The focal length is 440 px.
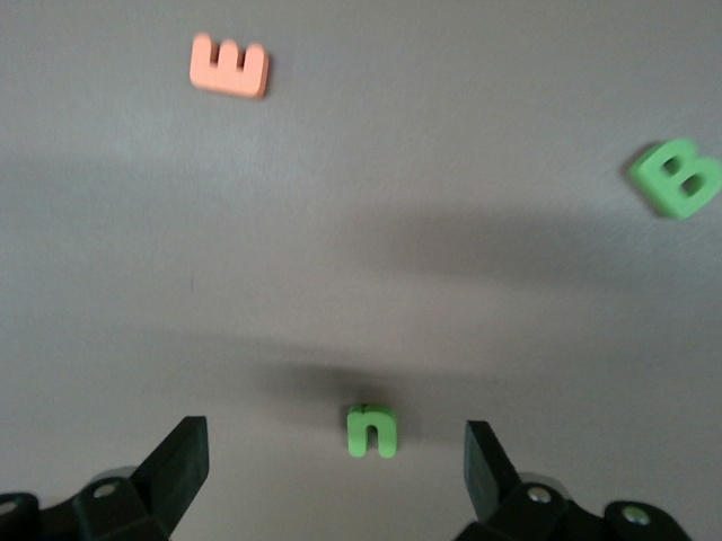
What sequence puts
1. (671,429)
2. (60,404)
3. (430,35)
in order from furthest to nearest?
(60,404) → (671,429) → (430,35)

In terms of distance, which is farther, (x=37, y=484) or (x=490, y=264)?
(x=37, y=484)

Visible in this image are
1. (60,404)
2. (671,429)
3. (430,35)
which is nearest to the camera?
(430,35)

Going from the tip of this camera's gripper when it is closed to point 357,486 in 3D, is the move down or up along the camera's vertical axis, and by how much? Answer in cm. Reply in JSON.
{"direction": "down", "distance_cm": 4.9}

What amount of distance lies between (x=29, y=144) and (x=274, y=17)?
0.134 m

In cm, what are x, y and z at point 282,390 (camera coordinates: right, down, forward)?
(-4.2, 5.9, 22.3)

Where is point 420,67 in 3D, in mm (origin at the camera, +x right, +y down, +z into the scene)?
(25, -92, 192)

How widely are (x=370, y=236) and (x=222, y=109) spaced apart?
9.0cm

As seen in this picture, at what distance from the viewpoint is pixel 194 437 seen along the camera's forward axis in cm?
13.8

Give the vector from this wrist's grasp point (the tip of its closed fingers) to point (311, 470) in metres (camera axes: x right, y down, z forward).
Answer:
(-0.017, 0.040, 0.065)

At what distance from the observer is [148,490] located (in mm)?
112

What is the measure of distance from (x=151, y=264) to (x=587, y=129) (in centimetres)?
21.4

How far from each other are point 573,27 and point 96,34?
0.213m

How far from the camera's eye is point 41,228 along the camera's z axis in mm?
217

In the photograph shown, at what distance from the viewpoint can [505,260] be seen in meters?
0.204

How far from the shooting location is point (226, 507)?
236mm

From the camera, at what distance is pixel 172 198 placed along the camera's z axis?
0.688 feet

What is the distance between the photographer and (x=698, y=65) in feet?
0.604

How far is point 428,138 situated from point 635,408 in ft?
0.540

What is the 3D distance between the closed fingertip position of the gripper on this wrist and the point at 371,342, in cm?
6.0

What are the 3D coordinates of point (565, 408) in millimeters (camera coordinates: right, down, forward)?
(99, 66, 214)

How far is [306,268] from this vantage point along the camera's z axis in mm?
211

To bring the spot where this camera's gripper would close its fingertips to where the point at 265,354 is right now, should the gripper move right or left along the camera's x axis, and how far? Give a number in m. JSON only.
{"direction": "left", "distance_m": 0.039}

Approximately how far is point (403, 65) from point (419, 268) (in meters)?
0.091

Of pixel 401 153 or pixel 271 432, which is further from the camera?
pixel 271 432

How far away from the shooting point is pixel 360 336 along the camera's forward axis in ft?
0.705
